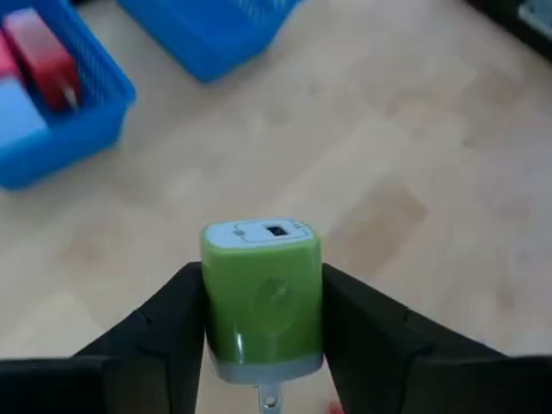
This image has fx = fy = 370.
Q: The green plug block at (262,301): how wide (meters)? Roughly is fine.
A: 0.03
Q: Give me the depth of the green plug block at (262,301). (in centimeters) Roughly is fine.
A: 8
